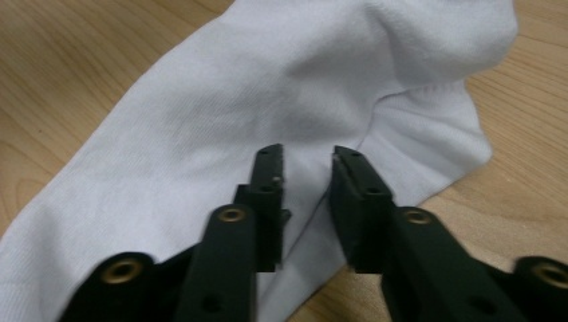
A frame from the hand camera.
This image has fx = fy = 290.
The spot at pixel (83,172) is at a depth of 10.3 centimeters.
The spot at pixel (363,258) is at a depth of 7.4 centimeters.
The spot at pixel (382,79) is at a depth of 10.8 centimeters.
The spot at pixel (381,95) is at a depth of 11.2 centimeters.
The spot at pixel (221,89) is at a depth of 10.3 centimeters.
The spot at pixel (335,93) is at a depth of 10.3 centimeters.
